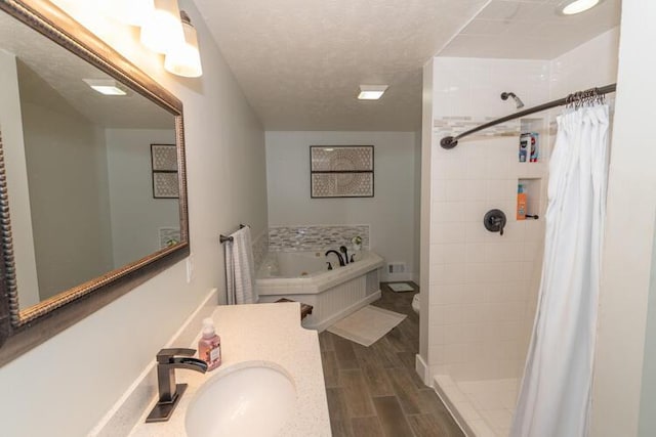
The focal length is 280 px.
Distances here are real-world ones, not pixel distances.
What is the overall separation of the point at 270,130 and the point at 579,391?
3.99 m

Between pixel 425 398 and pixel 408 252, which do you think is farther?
pixel 408 252

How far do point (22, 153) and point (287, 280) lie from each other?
2523 mm

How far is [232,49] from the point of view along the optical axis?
68.6 inches

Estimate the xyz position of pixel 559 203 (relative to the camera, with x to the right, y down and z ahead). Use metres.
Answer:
(0.92, -0.06, 1.12)

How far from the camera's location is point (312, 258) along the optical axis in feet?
13.6

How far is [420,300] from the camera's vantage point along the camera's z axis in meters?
2.22

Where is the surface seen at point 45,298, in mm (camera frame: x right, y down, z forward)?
(-521, 148, 520)

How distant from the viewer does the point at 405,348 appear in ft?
8.73

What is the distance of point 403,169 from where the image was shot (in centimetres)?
439

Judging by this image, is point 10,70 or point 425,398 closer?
point 10,70

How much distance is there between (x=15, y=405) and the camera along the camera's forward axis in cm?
47

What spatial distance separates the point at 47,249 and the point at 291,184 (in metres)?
3.70

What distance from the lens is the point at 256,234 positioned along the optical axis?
10.5 feet

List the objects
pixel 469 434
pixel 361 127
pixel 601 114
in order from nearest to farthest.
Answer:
pixel 601 114 < pixel 469 434 < pixel 361 127

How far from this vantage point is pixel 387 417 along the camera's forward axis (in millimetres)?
1865

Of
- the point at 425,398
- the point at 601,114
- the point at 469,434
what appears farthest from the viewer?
the point at 425,398

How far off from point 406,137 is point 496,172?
99.9 inches

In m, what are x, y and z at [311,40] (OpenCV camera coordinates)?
(-0.10, -1.05, 1.65)

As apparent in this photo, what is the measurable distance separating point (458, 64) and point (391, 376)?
236 cm

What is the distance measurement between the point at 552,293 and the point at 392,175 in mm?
3374

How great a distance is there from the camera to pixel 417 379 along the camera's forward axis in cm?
221

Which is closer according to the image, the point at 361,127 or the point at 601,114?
the point at 601,114
